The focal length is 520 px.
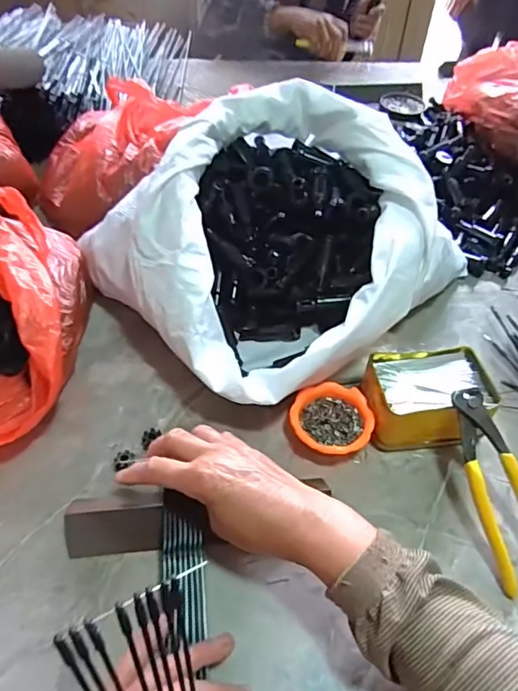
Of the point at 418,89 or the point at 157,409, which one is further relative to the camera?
the point at 418,89

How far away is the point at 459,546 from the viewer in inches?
17.45

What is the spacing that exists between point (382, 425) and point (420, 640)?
20.7 centimetres

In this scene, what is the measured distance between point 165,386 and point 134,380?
33 millimetres

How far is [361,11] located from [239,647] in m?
1.444

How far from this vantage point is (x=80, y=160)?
69.4cm

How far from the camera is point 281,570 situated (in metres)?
0.423

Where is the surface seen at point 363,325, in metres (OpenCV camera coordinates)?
(0.097, -0.018, 0.482)

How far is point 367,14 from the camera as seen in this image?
1316 millimetres

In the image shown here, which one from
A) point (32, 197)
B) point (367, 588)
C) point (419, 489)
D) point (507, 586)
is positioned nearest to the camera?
point (367, 588)

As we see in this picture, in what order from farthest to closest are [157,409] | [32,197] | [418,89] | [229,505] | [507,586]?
[418,89], [32,197], [157,409], [507,586], [229,505]

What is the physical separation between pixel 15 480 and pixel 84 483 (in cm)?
6.1

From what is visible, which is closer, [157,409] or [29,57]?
[157,409]

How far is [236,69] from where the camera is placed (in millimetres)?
1198

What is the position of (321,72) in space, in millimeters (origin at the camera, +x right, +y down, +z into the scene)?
(145, -635, 1215)

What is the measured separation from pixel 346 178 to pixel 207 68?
0.759 m

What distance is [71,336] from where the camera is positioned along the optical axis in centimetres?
53.8

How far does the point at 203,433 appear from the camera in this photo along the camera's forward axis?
43.6cm

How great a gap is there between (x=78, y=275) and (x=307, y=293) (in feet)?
0.855

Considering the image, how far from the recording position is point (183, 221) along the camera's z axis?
498 millimetres

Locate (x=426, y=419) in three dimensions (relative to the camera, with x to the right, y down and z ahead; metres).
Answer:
(0.160, 0.071, 0.499)

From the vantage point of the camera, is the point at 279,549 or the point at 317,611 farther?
the point at 317,611

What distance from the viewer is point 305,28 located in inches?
44.70
